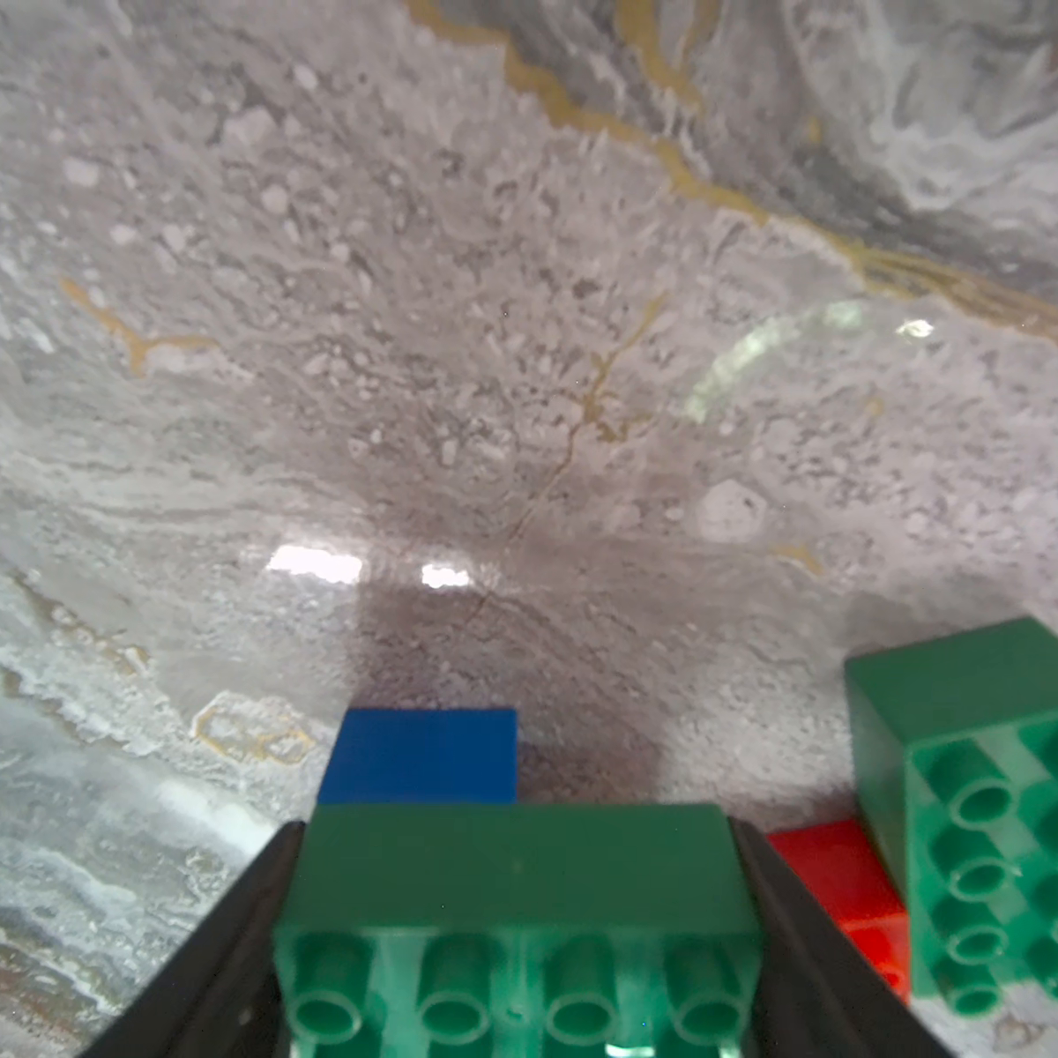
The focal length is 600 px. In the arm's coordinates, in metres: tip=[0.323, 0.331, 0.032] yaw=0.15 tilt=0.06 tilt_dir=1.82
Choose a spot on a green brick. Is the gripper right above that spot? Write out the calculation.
Green brick: at (515, 880)
Where the gripper would land: (514, 857)
Gap right in the picture ≈ 0.000 m
Gap up in the picture ≈ 0.010 m (as if seen from straight overhead; perspective puts the point's pixel below the landing spot)
Picture right, in the arm's axes = (cos(yaw), sin(yaw)) = (cos(0.15), sin(0.15)) = (0.989, 0.149)
Picture up, in the arm's axes = (-sin(yaw), cos(yaw)) = (-0.149, 0.989)
Move = gap right × picture right + gap up × picture up = 0.000 × (0.989, 0.149) + 0.010 × (-0.149, 0.989) = (-0.001, 0.010) m
New position = tip + move = (0.323, 0.331) + (-0.001, 0.010) = (0.322, 0.341) m
Distance to move = √((-0.001)² + 0.010²) = 0.010 m
Lined up (within 0.02 m)? 0.010 < 0.02, so yes
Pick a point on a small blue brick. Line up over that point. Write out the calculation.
Small blue brick: at (420, 755)
Where the gripper would land: (514, 857)
Gap right in the picture ≈ -0.017 m
Gap up in the picture ≈ 0.009 m
Picture right, in the arm's axes = (cos(yaw), sin(yaw)) = (cos(0.15), sin(0.15)) = (0.989, 0.149)
Picture up, in the arm's axes = (-sin(yaw), cos(yaw)) = (-0.149, 0.989)
Move = gap right × picture right + gap up × picture up = -0.017 × (0.989, 0.149) + 0.009 × (-0.149, 0.989) = (-0.018, 0.006) m
New position = tip + move = (0.323, 0.331) + (-0.018, 0.006) = (0.305, 0.337) m
Distance to move = √((-0.018)² + 0.006²) = 0.019 m
Lined up to begin with (within 0.02 m)? 0.019 < 0.02, so yes
